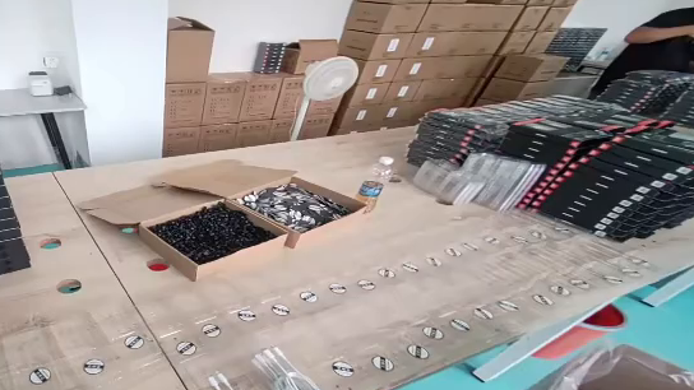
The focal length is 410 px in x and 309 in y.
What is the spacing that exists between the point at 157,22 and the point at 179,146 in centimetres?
107.6

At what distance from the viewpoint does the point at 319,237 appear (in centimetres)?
113.8

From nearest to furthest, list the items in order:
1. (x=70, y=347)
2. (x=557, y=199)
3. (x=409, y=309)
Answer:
(x=70, y=347) < (x=409, y=309) < (x=557, y=199)

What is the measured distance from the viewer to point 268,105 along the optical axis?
3.238 m

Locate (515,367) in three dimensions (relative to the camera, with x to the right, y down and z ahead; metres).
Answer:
(0.569, 0.840, 1.826)

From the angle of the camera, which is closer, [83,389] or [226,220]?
[83,389]

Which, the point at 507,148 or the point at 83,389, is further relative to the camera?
the point at 507,148

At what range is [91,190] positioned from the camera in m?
1.116

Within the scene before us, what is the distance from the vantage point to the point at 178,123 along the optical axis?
2.655 metres

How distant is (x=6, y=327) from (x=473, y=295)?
1012mm

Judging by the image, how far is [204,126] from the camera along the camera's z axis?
2.817m

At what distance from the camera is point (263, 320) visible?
31.58 inches

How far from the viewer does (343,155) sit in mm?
1783

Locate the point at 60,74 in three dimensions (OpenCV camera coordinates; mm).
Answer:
(-1631, -1023, 2124)

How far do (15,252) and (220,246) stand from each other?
48.1 centimetres

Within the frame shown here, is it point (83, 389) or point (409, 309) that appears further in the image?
point (409, 309)

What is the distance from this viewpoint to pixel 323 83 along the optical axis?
2466 mm

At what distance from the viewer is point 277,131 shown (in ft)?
10.510

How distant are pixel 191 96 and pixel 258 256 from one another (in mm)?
2128

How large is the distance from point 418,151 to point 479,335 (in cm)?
102.2

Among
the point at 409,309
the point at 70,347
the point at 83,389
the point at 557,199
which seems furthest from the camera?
the point at 557,199

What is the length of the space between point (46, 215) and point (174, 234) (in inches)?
15.55

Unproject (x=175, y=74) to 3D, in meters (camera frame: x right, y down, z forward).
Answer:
(-1.005, -1.024, 2.466)
